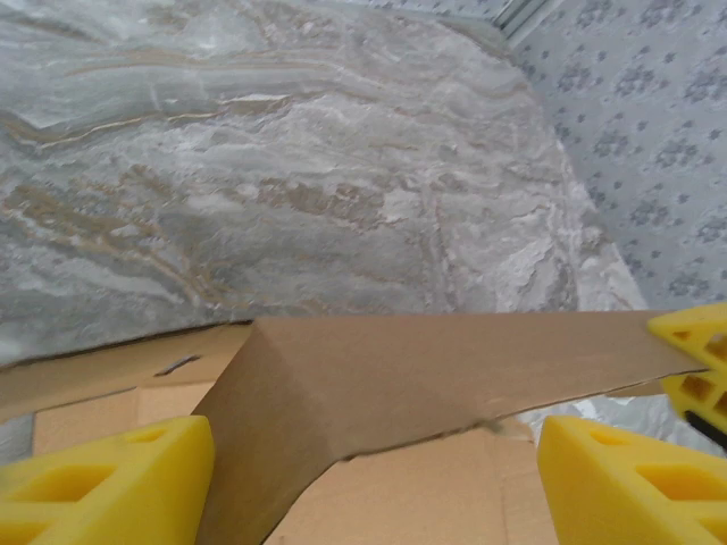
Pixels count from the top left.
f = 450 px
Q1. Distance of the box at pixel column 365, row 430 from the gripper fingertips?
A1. 9 millimeters.

